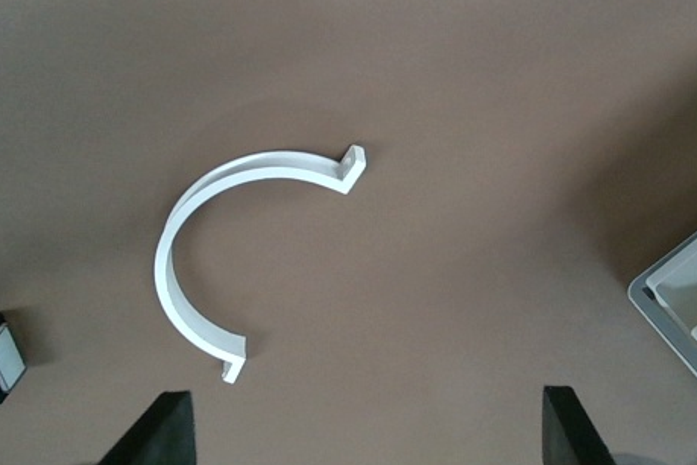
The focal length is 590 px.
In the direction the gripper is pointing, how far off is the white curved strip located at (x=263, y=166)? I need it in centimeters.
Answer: 21.4
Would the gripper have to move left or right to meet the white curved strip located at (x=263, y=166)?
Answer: left
